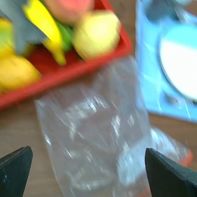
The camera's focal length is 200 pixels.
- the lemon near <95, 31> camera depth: 31.2 centimetres
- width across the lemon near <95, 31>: 8.8 centimetres
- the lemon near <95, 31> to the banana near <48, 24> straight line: 7.4 centimetres
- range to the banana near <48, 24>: 29.6 centimetres
